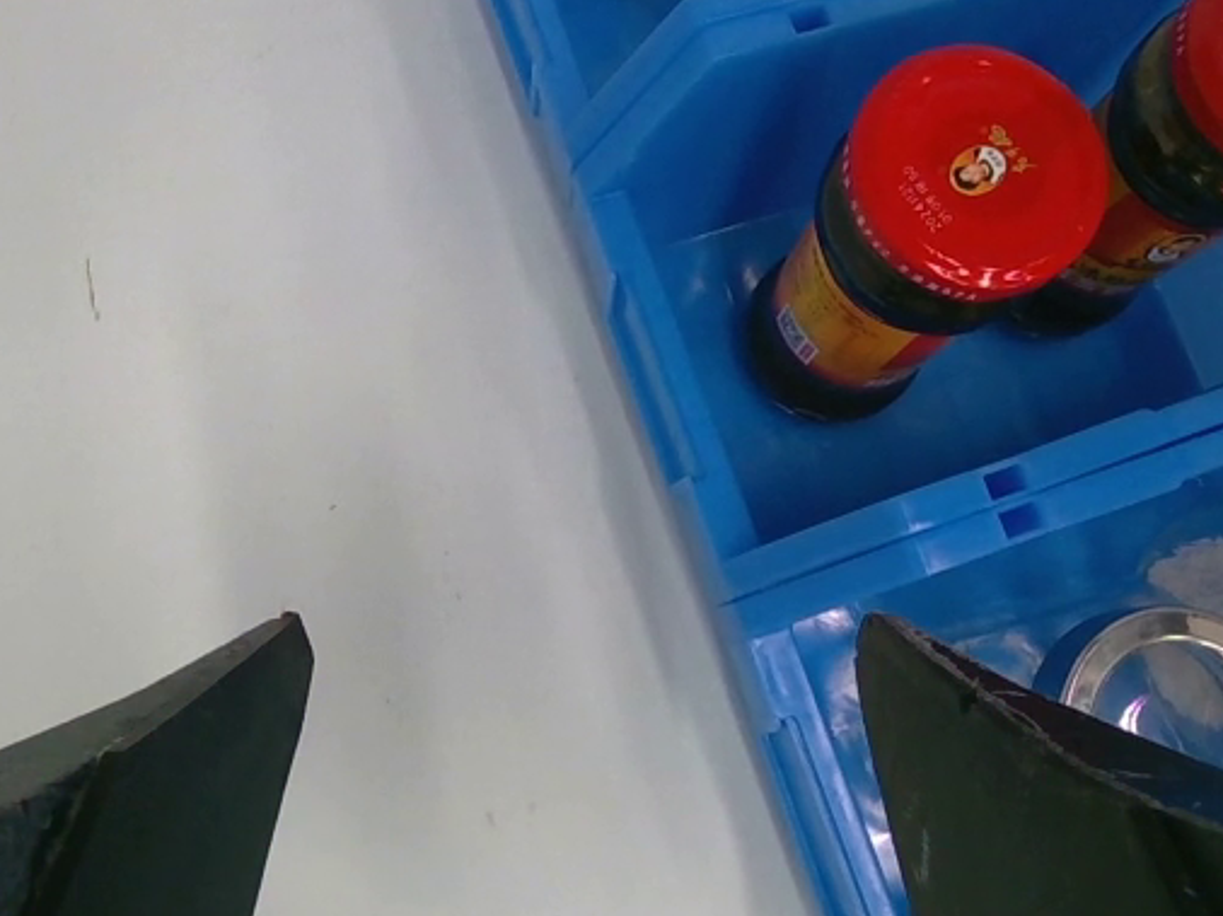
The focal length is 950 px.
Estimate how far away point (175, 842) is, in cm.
10.8
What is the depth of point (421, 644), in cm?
33.7
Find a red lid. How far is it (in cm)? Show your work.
Location: (972, 167)
Opposite edges: (875, 87), (1074, 257)
Size in pixels = sqrt((1074 - 875)^2 + (257 - 87)^2) = 262 px
Actual size: about 6.5 cm
Distance = focal length * actual size / size in pixels = 950 * 6.5 / 262 = 23.6 cm
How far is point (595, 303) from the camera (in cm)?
36.5
